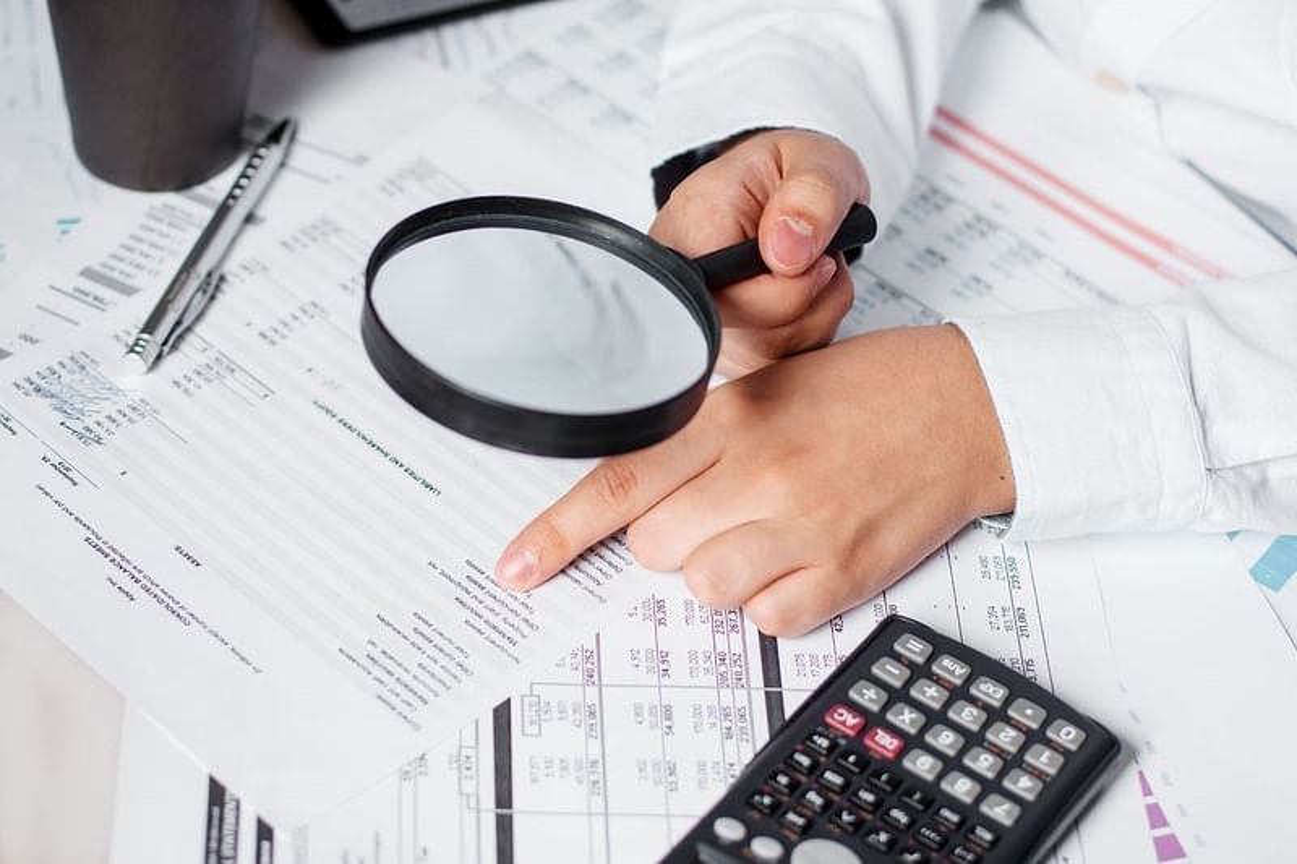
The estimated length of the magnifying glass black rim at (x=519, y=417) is 10.4 cm.
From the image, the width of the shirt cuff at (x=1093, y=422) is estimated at 6.9 cm.
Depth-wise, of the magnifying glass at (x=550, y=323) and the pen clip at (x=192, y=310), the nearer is the magnifying glass.
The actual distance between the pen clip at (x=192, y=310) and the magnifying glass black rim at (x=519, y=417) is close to 22.3 cm.
